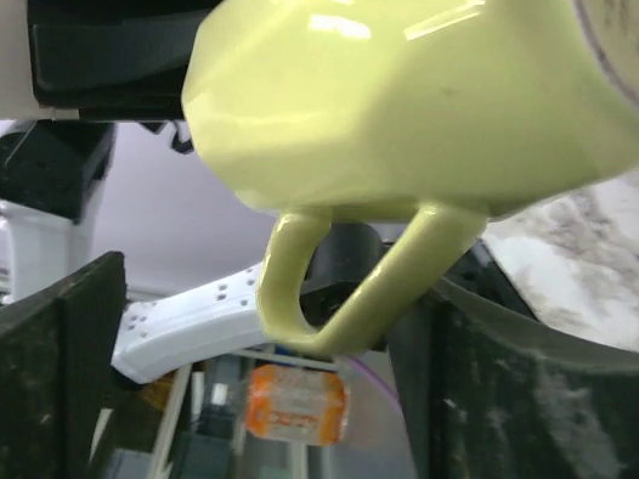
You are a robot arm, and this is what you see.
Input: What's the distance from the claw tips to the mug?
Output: 91 mm
